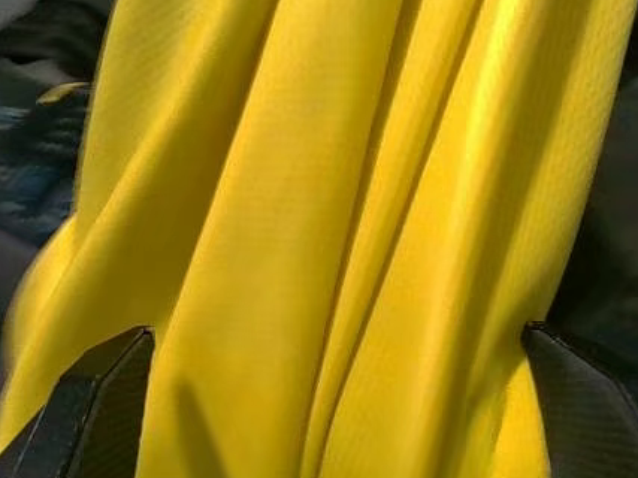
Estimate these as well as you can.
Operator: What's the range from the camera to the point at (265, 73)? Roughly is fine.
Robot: 0.11 metres.
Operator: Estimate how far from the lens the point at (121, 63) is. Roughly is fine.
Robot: 0.12 metres.
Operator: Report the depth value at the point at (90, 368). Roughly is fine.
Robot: 0.09 metres.
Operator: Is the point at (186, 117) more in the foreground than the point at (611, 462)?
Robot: Nope.
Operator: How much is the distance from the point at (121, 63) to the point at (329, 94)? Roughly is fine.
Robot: 0.05 metres.
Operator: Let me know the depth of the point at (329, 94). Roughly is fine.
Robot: 0.11 metres.
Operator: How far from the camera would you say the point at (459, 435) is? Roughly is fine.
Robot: 0.11 metres.
